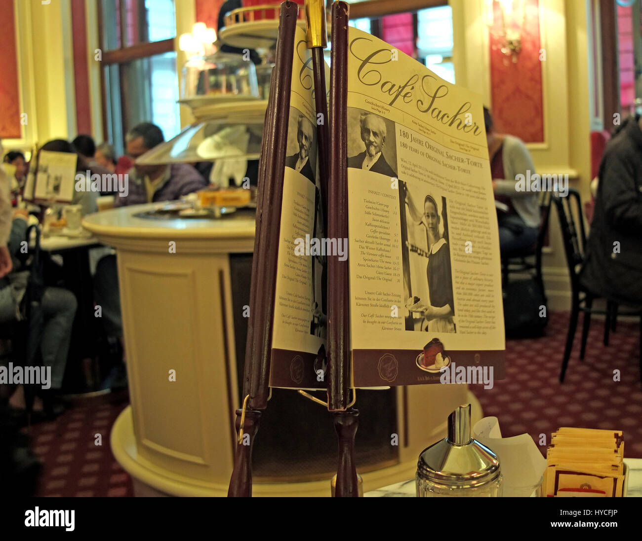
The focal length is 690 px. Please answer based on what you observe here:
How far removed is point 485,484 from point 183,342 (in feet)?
5.35

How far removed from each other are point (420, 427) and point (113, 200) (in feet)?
11.2

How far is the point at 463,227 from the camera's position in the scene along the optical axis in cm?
70

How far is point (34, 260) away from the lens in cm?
303

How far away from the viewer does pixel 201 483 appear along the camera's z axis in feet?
7.17

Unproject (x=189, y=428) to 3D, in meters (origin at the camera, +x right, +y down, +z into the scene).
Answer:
(-0.41, 0.50, 2.19)

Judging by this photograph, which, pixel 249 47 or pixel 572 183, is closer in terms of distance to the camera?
pixel 249 47

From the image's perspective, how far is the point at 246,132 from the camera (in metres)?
2.34

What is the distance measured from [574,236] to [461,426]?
317 cm

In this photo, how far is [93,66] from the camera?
9.03 meters

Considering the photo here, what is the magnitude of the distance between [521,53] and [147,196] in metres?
2.95

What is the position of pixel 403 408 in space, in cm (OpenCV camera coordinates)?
(26, 43, 218)

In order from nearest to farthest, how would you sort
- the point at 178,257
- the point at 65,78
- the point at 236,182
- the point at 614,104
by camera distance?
the point at 178,257 < the point at 236,182 < the point at 614,104 < the point at 65,78

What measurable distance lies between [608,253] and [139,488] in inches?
86.9

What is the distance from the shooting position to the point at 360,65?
64 centimetres

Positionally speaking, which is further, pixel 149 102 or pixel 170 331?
pixel 149 102

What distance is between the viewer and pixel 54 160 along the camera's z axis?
3.87 meters

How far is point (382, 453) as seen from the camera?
2.18 meters

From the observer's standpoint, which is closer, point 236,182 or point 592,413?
point 592,413

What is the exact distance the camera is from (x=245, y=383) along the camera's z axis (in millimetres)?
641

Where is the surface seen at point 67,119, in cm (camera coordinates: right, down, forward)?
(-321, -192, 878)

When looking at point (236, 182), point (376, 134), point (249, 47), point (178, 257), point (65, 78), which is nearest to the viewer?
point (376, 134)
